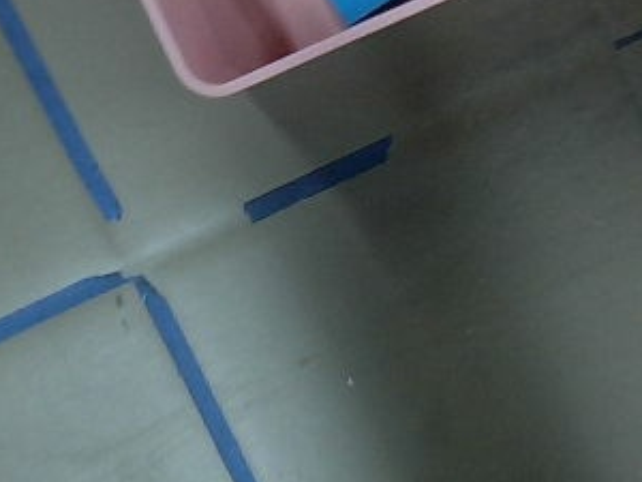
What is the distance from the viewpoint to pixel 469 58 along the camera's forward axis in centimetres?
44.9

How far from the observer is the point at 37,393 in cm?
47.2

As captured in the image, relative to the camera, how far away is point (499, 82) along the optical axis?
449 mm

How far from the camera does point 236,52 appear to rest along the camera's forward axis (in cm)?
42.5

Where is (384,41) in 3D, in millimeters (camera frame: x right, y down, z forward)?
(28, -89, 448)

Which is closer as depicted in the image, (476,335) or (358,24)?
(358,24)

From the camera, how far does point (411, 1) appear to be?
0.35m

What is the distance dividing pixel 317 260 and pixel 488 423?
0.369 ft

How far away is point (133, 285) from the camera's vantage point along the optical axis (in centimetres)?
46.3

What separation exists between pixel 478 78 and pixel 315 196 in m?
0.09

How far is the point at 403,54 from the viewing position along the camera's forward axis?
17.71 inches

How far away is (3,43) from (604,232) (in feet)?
0.94

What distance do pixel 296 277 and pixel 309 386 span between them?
53 millimetres

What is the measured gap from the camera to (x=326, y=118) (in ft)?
1.49

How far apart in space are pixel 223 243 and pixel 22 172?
0.10 m

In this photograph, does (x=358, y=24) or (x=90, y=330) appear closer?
(x=358, y=24)

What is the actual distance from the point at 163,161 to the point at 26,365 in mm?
117

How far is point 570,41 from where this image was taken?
1.461 feet

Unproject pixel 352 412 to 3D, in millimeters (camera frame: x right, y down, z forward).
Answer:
(15, 82, 475)

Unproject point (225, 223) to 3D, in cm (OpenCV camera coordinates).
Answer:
(-4.5, -0.8, 46.5)
